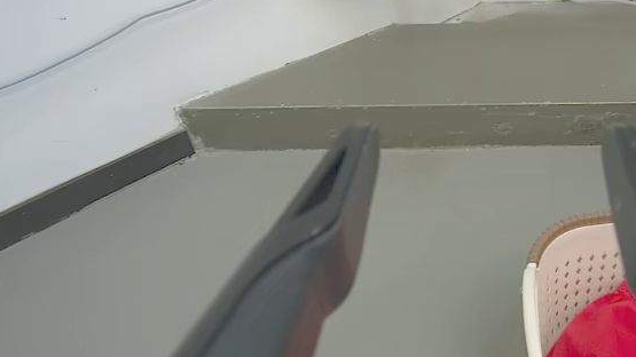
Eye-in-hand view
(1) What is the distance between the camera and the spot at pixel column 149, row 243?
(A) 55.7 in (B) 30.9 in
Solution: B
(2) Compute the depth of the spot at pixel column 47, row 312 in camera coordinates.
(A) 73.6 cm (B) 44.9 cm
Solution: A
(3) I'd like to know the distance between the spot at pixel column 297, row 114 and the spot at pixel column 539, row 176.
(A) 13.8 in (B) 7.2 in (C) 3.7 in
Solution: A
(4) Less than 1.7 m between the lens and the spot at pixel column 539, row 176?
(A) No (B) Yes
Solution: B
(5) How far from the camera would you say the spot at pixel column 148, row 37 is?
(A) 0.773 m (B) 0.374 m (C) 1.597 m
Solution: A
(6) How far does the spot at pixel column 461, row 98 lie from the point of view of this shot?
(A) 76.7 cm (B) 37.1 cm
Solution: A
